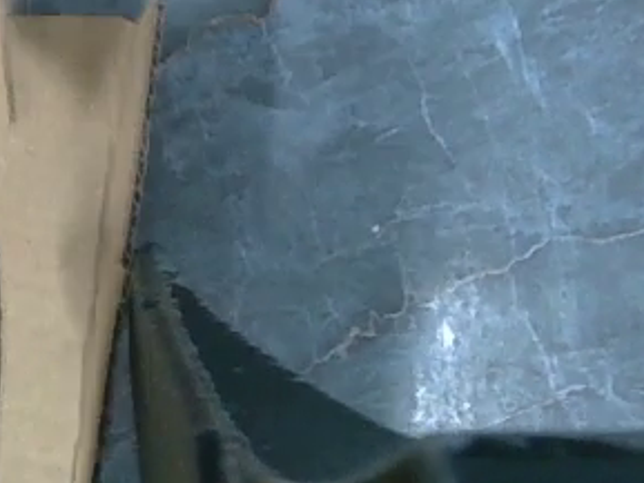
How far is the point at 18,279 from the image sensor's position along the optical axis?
16.9cm

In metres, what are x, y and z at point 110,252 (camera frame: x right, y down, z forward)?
(-0.037, 0.002, 0.166)

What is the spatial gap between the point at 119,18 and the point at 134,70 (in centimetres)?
1.1

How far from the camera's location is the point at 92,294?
169 millimetres

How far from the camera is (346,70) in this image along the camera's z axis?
0.172 meters

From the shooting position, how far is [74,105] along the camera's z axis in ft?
0.552

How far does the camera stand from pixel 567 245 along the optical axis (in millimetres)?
173

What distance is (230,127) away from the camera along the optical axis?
172 millimetres

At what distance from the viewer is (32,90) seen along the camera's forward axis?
168mm

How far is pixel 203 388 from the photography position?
3.54 inches

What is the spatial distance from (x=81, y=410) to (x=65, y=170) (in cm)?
4.3

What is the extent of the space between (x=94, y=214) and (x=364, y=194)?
47 millimetres

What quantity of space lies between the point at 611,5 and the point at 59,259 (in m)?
0.102

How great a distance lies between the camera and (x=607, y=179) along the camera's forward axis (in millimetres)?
172

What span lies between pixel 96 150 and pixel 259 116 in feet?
0.097

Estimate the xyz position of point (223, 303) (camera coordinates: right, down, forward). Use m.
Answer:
(-0.018, 0.011, 0.174)

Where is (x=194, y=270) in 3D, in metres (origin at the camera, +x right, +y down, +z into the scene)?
(-0.023, 0.005, 0.174)

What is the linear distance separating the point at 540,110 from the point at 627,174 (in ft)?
0.055
